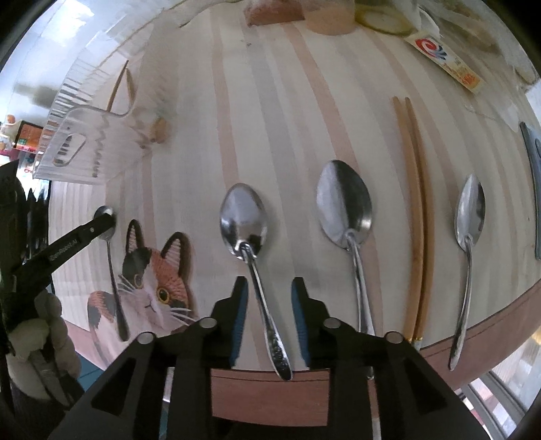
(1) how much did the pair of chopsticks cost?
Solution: i can't tell the price of the chopsticks from the photo.
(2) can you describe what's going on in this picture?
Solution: a black gripper is held over a striped surface with several metal spoons, a pair of chopsticks, a white basket and a cat face design on it.
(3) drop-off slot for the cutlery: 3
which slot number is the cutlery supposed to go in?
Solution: the cutlery should go in slot 3.
(4) Of the two, pixel (195, 212) and the larger spoon at (343, 203), which one is farther back?
Solution: pixel (195, 212)
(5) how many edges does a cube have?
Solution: twelve edges
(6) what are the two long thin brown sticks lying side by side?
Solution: they look like chopsticks
